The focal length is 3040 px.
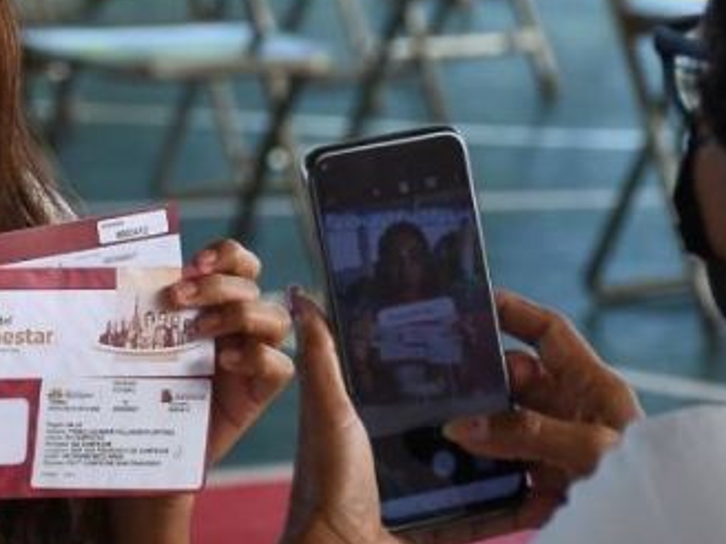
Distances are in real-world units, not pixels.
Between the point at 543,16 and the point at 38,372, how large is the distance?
7.99 m

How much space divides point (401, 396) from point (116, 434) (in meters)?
0.20

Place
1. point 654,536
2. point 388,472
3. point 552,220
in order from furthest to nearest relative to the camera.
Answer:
point 552,220 > point 388,472 > point 654,536

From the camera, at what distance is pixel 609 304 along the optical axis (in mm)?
6212

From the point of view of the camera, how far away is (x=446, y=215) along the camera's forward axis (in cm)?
172

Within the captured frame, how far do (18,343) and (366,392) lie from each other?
0.71 ft

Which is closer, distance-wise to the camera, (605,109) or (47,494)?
(47,494)

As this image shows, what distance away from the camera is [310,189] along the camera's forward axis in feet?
5.47

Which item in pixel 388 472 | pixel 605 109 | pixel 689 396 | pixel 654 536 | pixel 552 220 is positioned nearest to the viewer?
pixel 654 536

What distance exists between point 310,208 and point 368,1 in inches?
319

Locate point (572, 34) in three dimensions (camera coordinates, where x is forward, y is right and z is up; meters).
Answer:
(9.38, 0.64, 0.73)

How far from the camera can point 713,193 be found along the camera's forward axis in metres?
1.32

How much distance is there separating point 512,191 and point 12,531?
205 inches

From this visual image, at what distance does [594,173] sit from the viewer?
7418mm

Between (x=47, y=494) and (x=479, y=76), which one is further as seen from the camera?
(x=479, y=76)

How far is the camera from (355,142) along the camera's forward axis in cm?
170

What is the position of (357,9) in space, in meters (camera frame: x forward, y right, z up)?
(8.89, -0.02, 0.77)

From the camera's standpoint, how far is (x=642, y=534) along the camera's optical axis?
3.89 ft

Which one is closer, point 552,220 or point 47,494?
point 47,494

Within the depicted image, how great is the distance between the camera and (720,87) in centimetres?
127

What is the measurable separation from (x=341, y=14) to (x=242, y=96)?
974mm

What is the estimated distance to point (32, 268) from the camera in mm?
1753

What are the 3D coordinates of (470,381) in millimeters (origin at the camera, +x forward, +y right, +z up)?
(1726, 61, -62)
